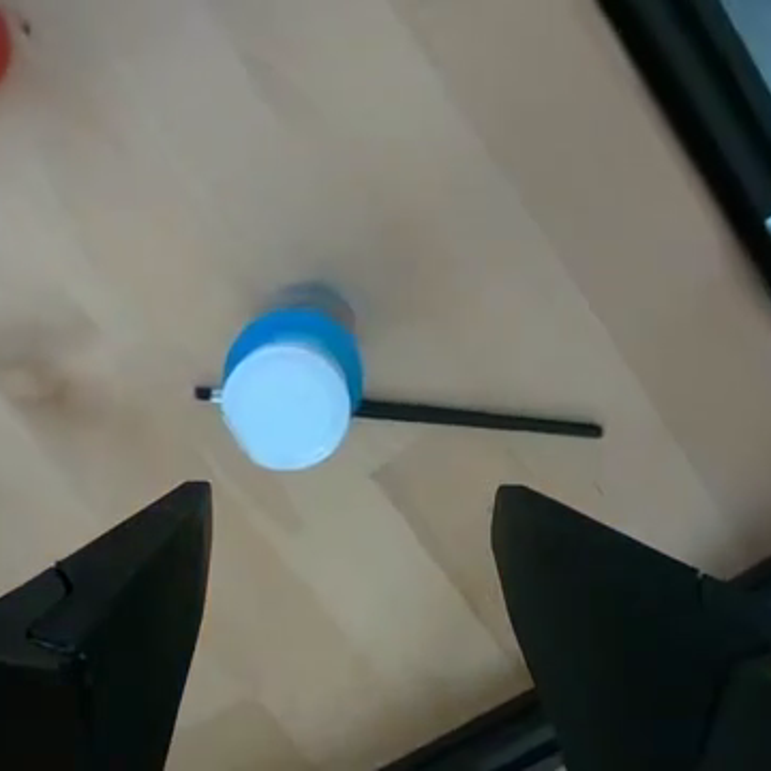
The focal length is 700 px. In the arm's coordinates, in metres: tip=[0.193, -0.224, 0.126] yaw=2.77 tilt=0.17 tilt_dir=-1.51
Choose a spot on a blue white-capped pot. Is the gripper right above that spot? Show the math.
Blue white-capped pot: at (292, 397)
Spot straight below the gripper: (348, 451)
Gap right in the picture ≈ -0.012 m
Gap up in the picture ≈ 0.011 m
Picture right, in the arm's axes = (cos(yaw), sin(yaw)) = (cos(2.77), sin(2.77)) = (-0.932, 0.363)
Picture up, in the arm's axes = (-sin(yaw), cos(yaw)) = (-0.363, -0.932)
Move = gap right × picture right + gap up × picture up = -0.012 × (-0.932, 0.363) + 0.011 × (-0.363, -0.932) = (0.007, -0.015) m
New position = tip + move = (0.193, -0.224) + (0.007, -0.015) = (0.200, -0.239) m
Length of the move = √(0.007² + (-0.015)²) = 0.017 m
Lined up (within 0.02 m)? 0.017 < 0.02, so yes
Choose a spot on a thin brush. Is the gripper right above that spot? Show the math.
Thin brush: at (474, 420)
Spot straight below the gripper: (348, 451)
Gap right in the picture ≈ 0.044 m
Gap up in the picture ≈ -0.017 m, ignoring height (the point only appears above the landing spot because of the viewpoint)
Picture right, in the arm's axes = (cos(yaw), sin(yaw)) = (cos(2.77), sin(2.77)) = (-0.932, 0.363)
Picture up, in the arm's axes = (-sin(yaw), cos(yaw)) = (-0.363, -0.932)
Move = gap right × picture right + gap up × picture up = 0.044 × (-0.932, 0.363) + (-0.017) × (-0.363, -0.932) = (-0.035, 0.032) m
New position = tip + move = (0.193, -0.224) + (-0.035, 0.032) = (0.158, -0.192) m
Length of the move = √((-0.035)² + 0.032²) = 0.047 m
Lined up (within 0.02 m)? 0.047 ≥ 0.02, so no
